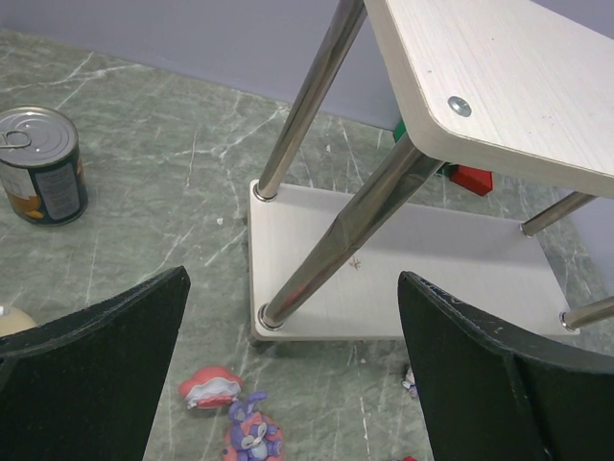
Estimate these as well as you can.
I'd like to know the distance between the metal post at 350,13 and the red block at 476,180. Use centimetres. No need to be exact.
About 55 centimetres, straight-line.
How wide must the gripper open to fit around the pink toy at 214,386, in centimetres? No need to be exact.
I'd estimate 4 centimetres.
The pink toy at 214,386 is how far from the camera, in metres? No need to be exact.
Looks like 0.34 metres.
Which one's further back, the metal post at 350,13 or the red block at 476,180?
My answer is the red block.
